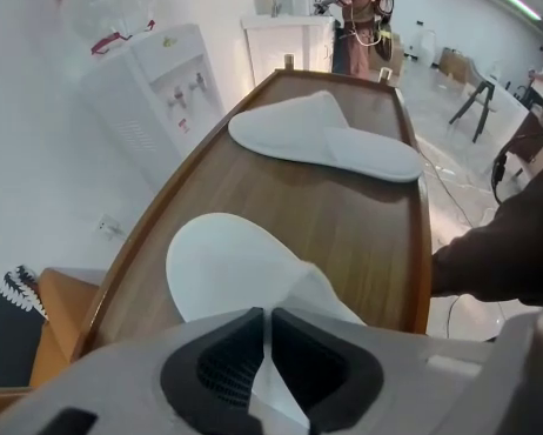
Depth comparison of the point at <350, 77> and the table located at <360, 219>: the farther is the point at <350, 77>.
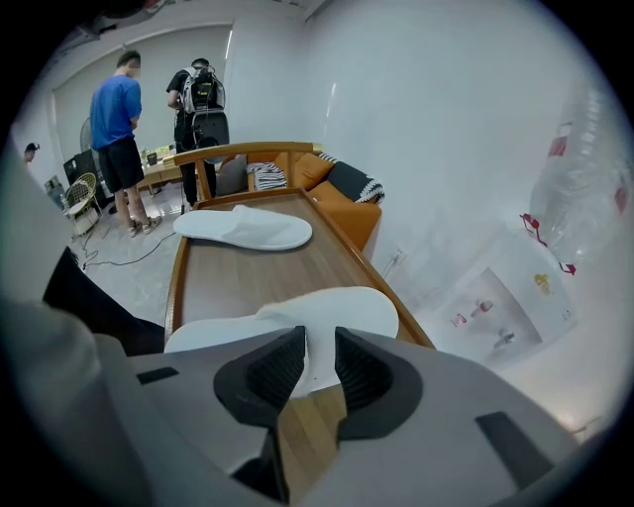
Depth comparison of the point at <381, 240> and the table located at <248, 277>: the farther is the point at <381, 240>.
